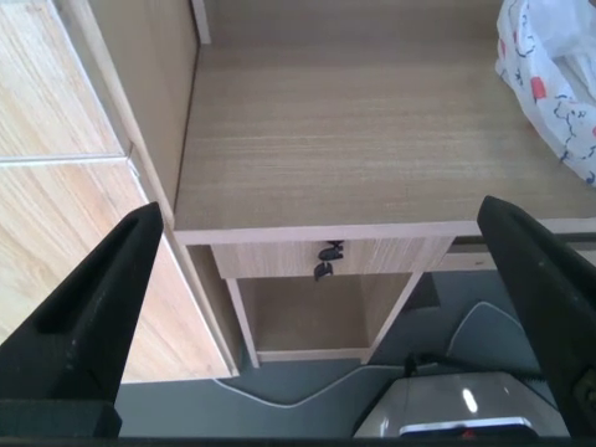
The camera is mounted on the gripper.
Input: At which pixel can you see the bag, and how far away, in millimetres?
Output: (579,112), 391 millimetres
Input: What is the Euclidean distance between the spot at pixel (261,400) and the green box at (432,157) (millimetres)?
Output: can't see any green box
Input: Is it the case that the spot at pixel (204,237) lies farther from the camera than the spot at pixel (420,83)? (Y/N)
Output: N
